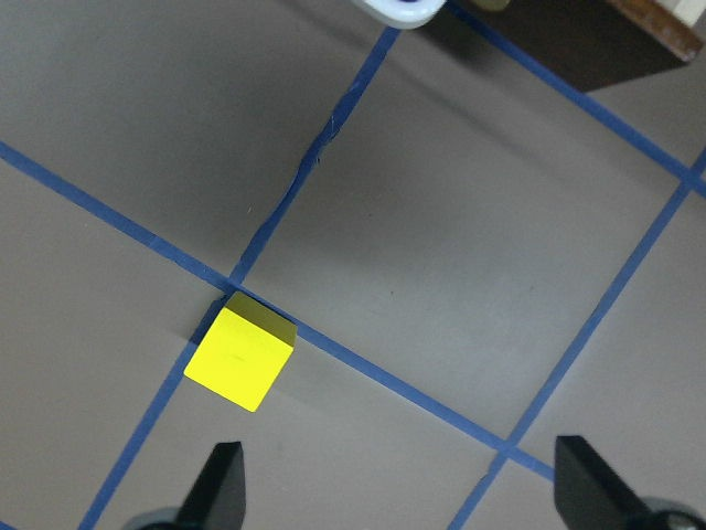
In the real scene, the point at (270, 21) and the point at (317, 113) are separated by 57 millimetres, point to point.
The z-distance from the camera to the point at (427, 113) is 305 millimetres.
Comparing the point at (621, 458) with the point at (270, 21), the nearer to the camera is the point at (270, 21).
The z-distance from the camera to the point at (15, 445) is 325 millimetres.
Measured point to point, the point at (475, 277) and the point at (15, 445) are 312 millimetres apart.
